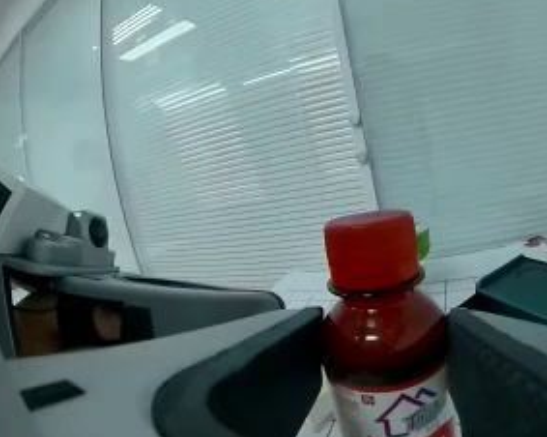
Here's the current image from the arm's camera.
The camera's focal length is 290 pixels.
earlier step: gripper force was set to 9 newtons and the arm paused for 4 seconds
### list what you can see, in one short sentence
there's a red-capped bottle, dark gripper jaws, a grey and white device on the left, glass panels with white blinds, and a dark green object on the right.

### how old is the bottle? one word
unknown

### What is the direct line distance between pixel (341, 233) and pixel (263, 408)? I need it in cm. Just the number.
5.5

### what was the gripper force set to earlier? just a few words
9 newtons

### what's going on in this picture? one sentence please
a gripper's dark jaws are around a reddish-brown bottle with a red cap, in a bright room with white blinds behind glass panels.

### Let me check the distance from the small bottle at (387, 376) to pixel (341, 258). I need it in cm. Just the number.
4.1

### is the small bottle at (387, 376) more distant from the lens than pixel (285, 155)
no

